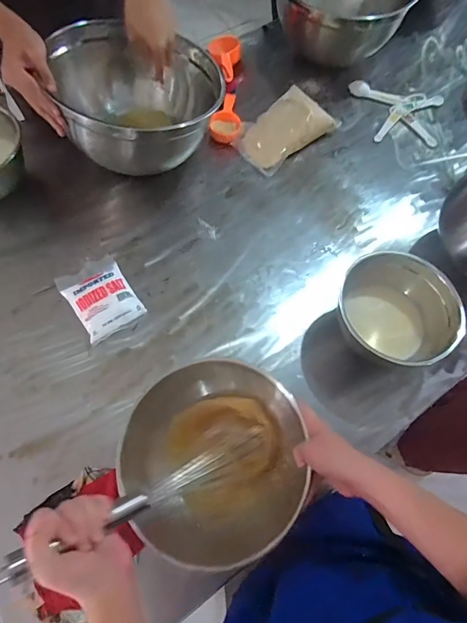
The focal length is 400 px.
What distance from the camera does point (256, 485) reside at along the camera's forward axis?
1.761 ft

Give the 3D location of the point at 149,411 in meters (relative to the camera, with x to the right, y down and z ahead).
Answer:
(-0.113, 0.135, 0.533)

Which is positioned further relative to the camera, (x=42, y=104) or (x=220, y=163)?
(x=220, y=163)

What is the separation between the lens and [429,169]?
820mm

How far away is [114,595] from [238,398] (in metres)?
0.26

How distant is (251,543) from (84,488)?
0.24 meters

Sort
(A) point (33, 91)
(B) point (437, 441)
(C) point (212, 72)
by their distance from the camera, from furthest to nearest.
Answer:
(B) point (437, 441) > (C) point (212, 72) > (A) point (33, 91)

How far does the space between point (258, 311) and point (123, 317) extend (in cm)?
22.7

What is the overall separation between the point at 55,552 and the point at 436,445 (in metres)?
1.10

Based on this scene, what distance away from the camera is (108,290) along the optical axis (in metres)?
0.65

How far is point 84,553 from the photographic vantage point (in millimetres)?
362

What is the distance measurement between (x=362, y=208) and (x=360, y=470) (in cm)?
55.0

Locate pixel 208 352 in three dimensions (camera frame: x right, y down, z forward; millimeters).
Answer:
(-41, 67, 649)

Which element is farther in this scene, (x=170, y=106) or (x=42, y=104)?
(x=170, y=106)

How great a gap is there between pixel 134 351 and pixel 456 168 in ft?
2.50

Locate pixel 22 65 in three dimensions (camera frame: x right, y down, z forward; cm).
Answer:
(-32.0, -37.4, 60.1)

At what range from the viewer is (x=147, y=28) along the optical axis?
0.65 meters

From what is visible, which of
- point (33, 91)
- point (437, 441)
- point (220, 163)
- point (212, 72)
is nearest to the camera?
point (33, 91)

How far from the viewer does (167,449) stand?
1.756 ft

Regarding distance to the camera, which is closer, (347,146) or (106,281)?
(106,281)

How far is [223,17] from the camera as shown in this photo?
2.13 m

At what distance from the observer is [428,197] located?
2.579 ft

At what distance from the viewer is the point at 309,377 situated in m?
0.65
